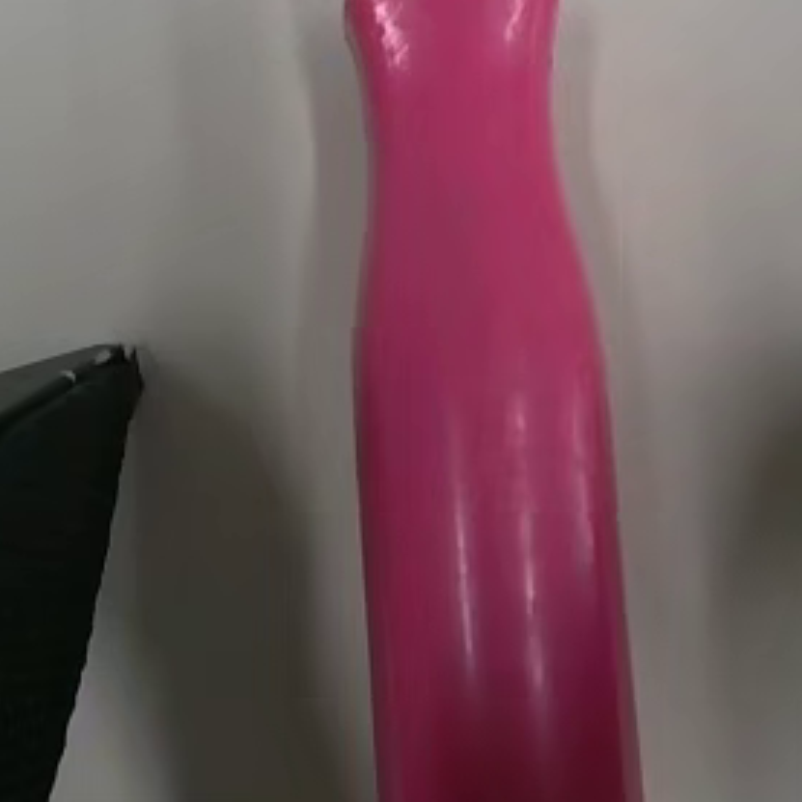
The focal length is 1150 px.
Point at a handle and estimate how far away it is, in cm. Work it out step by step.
Position in the image: (479, 545)
Edge pixels: (361, 486), (609, 466)
Size in the image = √((609 − 361)² + (486 − 466)²) = 249 px
Real size ≈ 1.8 cm
Distance from the camera = focal length × real size / size in the image = 1150 × 1.8 / 249 = 8.3 cm
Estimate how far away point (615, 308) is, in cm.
10.2
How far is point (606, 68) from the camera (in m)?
0.103
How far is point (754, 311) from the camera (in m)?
0.101
